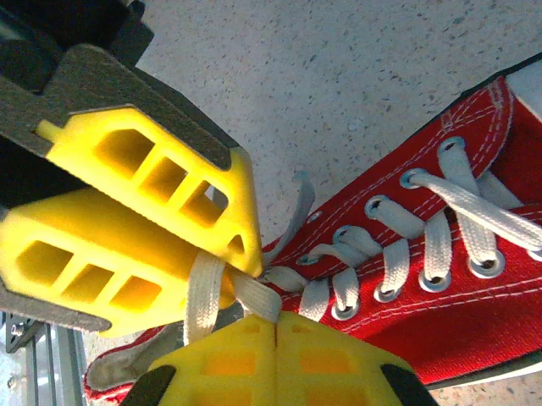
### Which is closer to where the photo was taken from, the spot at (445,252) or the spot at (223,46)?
It's the spot at (445,252).

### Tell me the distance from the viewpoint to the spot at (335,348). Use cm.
Around 7.1 centimeters.

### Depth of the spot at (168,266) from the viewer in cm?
That's 9.0 centimeters.

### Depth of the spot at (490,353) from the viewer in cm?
9.9 centimeters, roughly.

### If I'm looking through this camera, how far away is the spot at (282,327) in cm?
It's 7.9 centimeters away.

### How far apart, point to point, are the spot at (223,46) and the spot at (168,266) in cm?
Looks like 24.9 centimeters.

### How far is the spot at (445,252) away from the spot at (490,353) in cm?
About 3.3 centimeters apart.

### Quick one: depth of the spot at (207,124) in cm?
Roughly 7.9 centimeters from the viewpoint.

